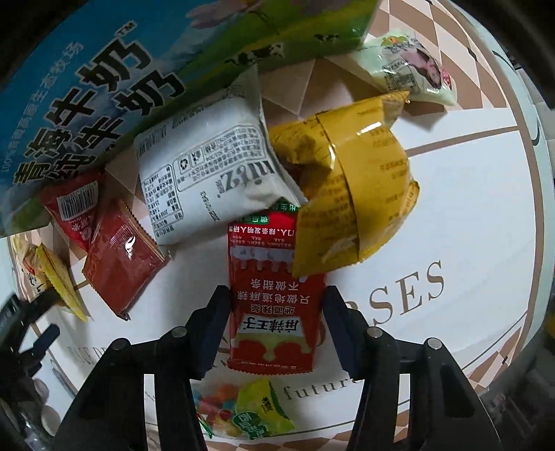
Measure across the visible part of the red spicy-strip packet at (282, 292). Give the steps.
Real size ~ 5.0 cm
Opposite edges: (232, 292), (323, 293)
Size in the image = sqrt((323 - 232)**2 + (293 - 292)**2) = 91 px
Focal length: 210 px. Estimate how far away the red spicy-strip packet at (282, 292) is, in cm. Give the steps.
Distance = focal length * real size / size in the image = 210 * 5.0 / 91 = 11.5 cm
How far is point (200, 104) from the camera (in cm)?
9.8
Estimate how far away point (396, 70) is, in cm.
7.3
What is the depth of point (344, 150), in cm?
7.8
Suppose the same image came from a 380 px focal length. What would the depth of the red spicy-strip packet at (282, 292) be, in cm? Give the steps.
Distance = focal length * real size / size in the image = 380 * 5.0 / 91 = 20.9 cm
